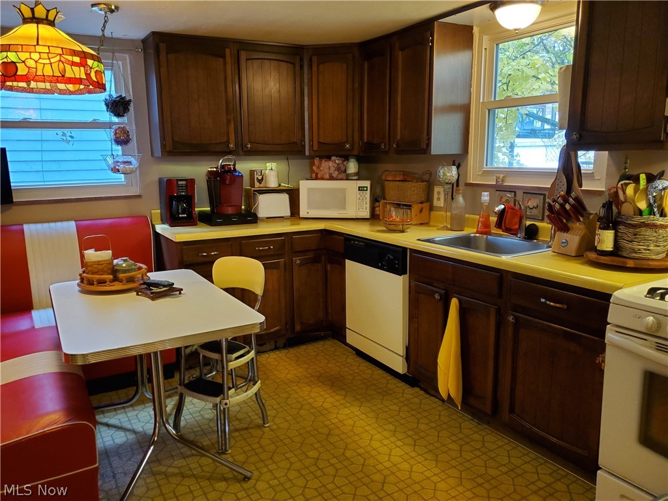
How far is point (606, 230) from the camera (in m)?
2.058
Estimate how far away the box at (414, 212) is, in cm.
360.1
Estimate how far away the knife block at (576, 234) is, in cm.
235.2
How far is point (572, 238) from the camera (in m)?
2.289
